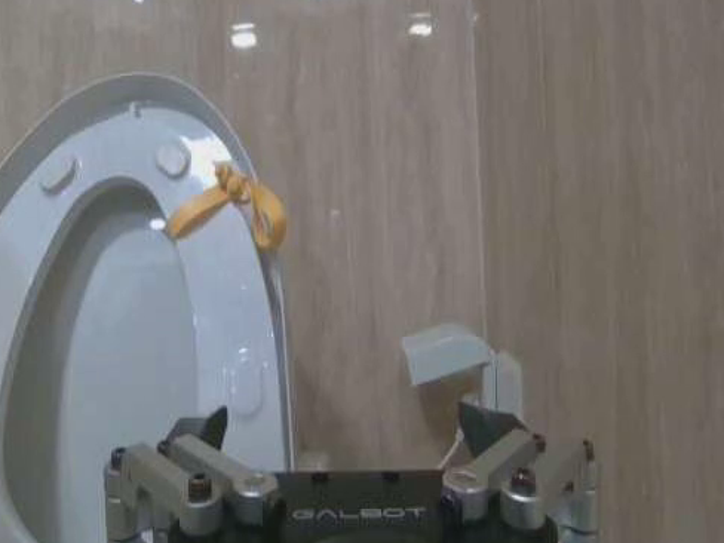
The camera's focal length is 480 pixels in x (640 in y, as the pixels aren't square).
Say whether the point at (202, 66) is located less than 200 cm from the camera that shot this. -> Yes.
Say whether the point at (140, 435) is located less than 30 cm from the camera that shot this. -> No.
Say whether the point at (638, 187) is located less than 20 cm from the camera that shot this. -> No.
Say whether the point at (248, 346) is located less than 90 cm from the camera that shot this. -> Yes.
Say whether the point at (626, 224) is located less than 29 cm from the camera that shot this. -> No.
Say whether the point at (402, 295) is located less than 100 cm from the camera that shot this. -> Yes.
